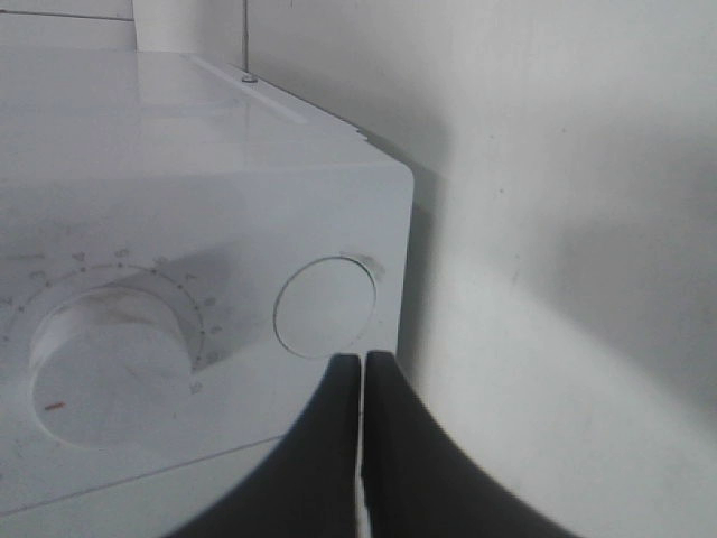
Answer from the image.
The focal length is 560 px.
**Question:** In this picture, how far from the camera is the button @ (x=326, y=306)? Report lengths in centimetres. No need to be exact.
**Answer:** 18 cm

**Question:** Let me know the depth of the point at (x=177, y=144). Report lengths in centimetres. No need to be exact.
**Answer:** 17 cm

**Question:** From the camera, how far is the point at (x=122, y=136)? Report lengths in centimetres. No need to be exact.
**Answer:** 17 cm

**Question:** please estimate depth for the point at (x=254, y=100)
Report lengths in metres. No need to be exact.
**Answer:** 0.25 m

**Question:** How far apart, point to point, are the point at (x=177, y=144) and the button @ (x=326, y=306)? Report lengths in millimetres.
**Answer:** 67 mm

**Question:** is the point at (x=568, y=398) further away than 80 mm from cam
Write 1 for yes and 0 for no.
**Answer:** 1

